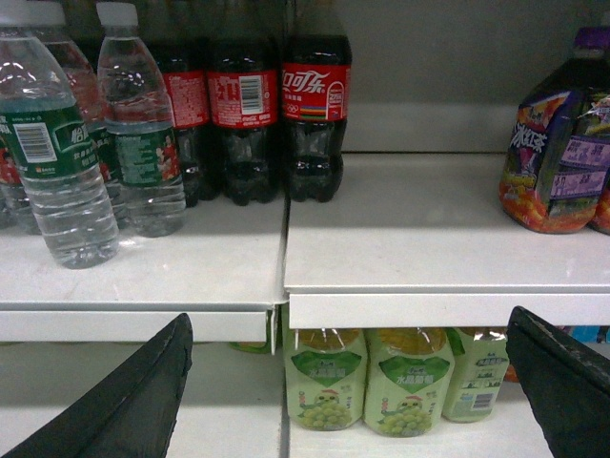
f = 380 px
lens-to-point (228, 368) distance (cm): 56.2
nearest pick (point (139, 334), point (111, 259)): point (139, 334)
point (594, 230) depth value (cm): 41.6
point (23, 294) camera depth (cm): 33.3
camera-to-point (162, 223) distance (cm): 41.2
point (374, 225) observed depth (cm): 42.6
